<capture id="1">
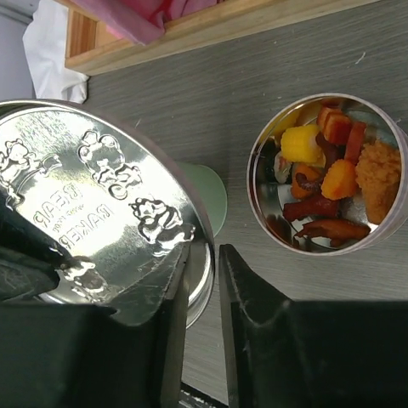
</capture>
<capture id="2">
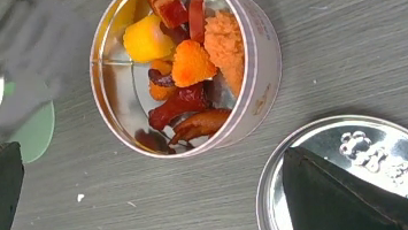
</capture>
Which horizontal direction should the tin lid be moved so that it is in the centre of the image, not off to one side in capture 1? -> Right.
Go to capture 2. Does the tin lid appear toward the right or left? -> Right.
